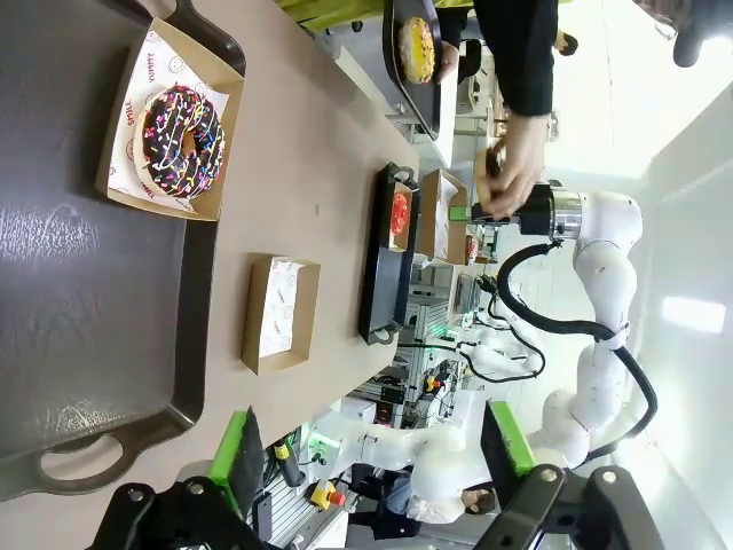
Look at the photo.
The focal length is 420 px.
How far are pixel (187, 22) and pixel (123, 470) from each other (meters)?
About 0.390 m.
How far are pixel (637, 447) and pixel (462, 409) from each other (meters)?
About 1.859 m.
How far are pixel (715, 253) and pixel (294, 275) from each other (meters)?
About 3.090 m.
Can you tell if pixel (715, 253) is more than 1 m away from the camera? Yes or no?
yes
